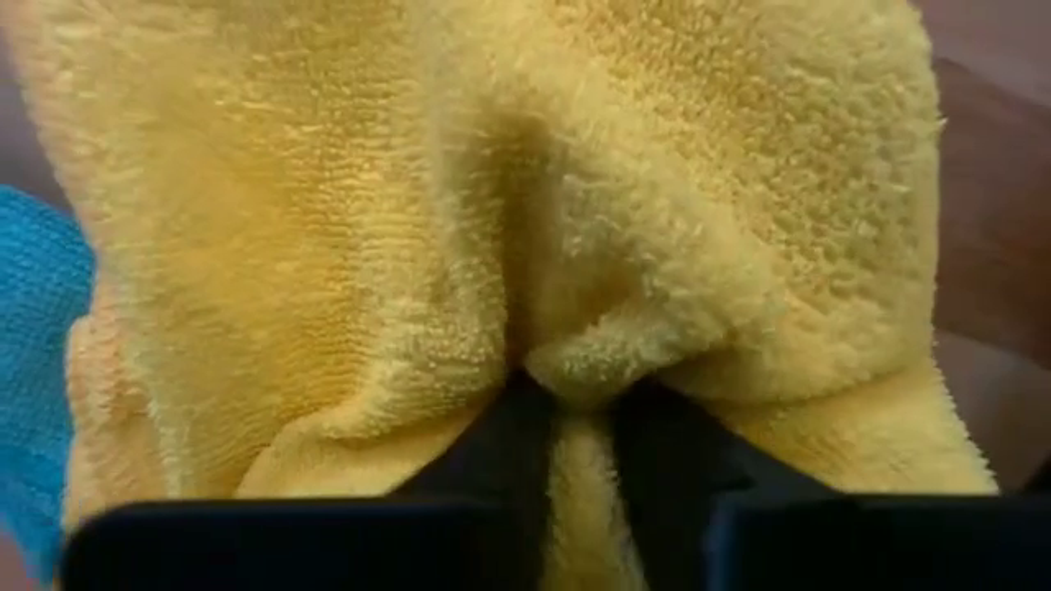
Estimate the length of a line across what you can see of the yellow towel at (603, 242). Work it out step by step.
Actual size: about 13.2 cm
Edges: (98, 262), (935, 230)
Size in the image = sqrt((935 - 98)^2 + (262 - 230)^2) = 838 px
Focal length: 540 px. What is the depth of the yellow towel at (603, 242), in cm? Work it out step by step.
Distance from the camera = focal length * actual size / size in the image = 540 * 13.2 / 838 = 8.5 cm
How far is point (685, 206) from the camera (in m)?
0.078
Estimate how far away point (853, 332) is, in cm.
8.3
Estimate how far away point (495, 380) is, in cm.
8.9
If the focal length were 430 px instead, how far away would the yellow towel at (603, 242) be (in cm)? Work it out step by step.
Distance from the camera = focal length * actual size / size in the image = 430 * 13.2 / 838 = 6.8 cm
